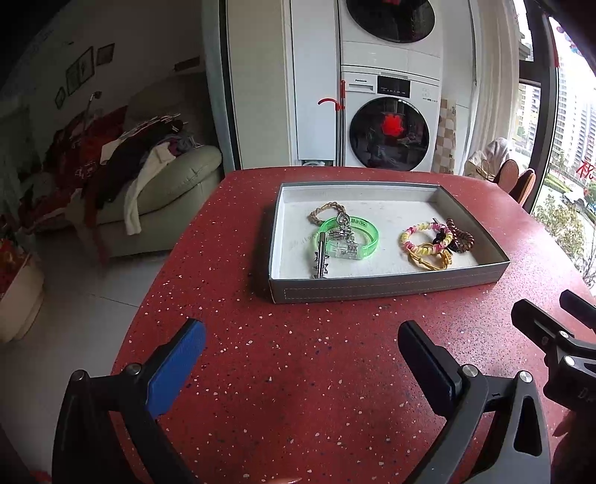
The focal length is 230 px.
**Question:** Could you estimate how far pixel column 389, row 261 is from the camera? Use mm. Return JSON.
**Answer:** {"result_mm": 255}

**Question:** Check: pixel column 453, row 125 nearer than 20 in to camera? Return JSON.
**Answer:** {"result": false}

